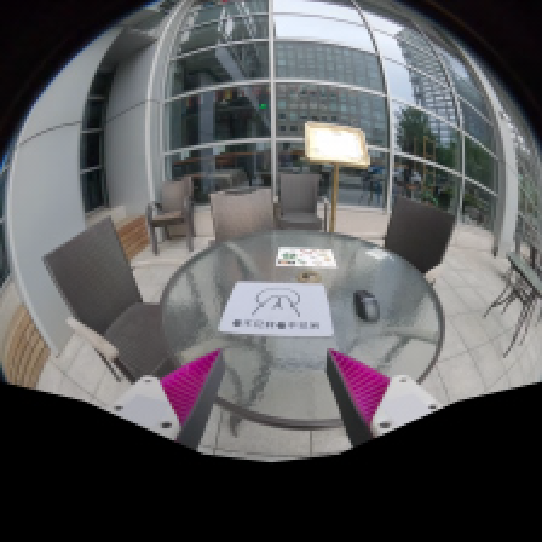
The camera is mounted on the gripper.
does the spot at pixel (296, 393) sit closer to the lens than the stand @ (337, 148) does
Yes
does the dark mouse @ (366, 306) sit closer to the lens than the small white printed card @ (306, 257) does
Yes
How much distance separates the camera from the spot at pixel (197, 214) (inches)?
I'd estimate 126.4in.
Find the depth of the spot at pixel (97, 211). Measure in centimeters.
Looks like 264.6cm.
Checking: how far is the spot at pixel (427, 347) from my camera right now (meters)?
0.385m.
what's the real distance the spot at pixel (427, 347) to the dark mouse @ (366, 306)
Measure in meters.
It's about 0.203m.
